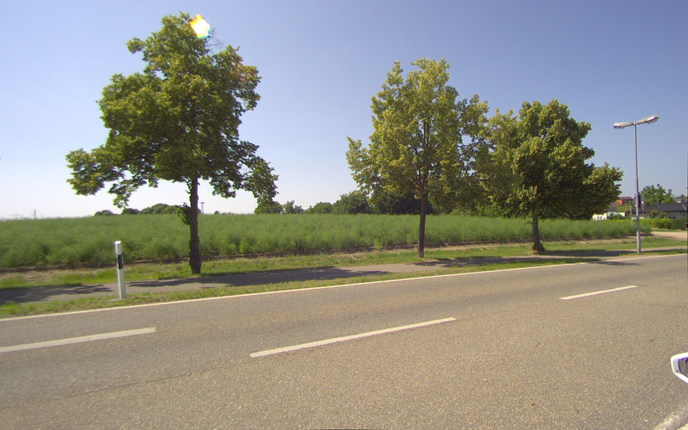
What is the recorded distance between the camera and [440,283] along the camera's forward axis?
801 centimetres

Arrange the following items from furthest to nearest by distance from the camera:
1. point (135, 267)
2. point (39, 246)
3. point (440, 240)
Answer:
point (440, 240)
point (39, 246)
point (135, 267)

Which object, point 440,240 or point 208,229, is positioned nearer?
point 208,229

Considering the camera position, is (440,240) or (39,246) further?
(440,240)

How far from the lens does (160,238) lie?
70.7 ft

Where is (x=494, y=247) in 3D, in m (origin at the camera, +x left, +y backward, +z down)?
(-10.04, -23.93, 1.93)

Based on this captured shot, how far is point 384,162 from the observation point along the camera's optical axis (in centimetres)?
1349

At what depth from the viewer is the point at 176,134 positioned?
33.3 ft

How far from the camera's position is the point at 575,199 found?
63.8ft

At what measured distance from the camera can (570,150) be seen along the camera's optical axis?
18646 mm

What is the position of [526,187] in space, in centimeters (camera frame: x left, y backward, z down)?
(-985, -1937, -158)

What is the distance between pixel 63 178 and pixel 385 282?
982cm

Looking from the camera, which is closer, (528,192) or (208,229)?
(528,192)

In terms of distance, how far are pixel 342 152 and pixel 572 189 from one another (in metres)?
13.2

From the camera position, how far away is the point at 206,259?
1739 centimetres

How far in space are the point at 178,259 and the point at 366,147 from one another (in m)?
11.1

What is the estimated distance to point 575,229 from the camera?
105ft

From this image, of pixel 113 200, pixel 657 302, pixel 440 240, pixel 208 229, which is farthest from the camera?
pixel 440 240

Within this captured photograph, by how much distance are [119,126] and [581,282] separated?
45.4ft

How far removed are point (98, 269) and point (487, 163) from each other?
55.5ft

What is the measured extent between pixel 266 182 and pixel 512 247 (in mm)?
18421

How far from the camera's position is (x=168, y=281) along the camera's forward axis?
10.1m

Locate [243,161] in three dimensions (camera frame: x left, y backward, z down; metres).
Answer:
(3.60, -12.24, -1.86)
